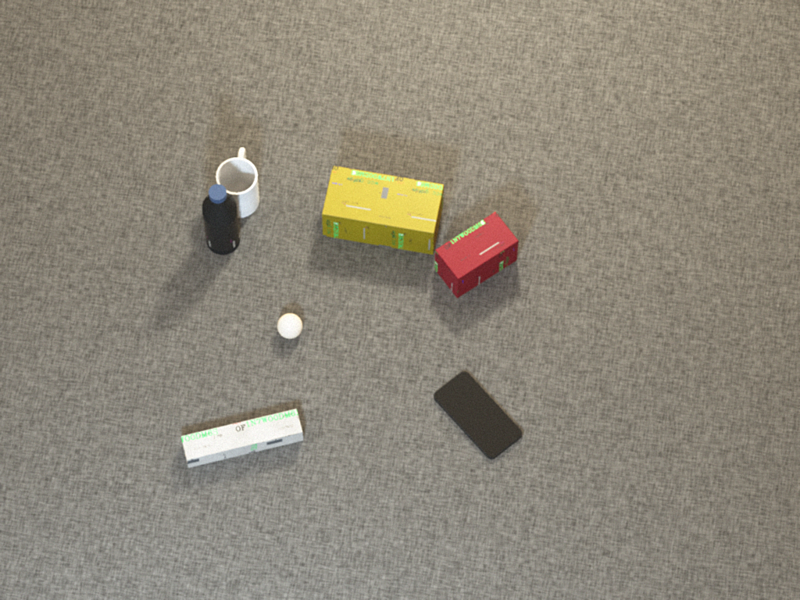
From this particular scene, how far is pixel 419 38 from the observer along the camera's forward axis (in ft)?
17.503

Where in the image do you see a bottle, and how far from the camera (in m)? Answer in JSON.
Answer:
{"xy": [220, 221], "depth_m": 5.038}

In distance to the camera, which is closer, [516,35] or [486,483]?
[486,483]

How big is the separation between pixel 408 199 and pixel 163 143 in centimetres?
46.4

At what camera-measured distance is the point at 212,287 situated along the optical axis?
513.0cm

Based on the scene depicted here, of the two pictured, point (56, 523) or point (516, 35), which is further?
point (516, 35)

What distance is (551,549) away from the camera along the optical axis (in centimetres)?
493.4

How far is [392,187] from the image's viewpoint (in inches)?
201.35

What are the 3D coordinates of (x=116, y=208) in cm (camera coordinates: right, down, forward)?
(-49.5, -16.0, 519.3)

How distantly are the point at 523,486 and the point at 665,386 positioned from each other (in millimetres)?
305

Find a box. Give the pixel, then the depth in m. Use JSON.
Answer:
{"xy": [383, 209], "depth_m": 5.097}

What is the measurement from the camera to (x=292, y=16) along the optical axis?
535.4cm

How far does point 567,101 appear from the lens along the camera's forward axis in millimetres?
5283

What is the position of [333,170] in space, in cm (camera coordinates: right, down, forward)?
(-11.5, -22.3, 512.8)

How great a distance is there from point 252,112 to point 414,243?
0.397 metres

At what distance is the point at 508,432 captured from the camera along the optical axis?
5.012 m

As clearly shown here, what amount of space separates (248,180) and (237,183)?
28mm

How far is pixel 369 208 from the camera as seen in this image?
509.7 centimetres
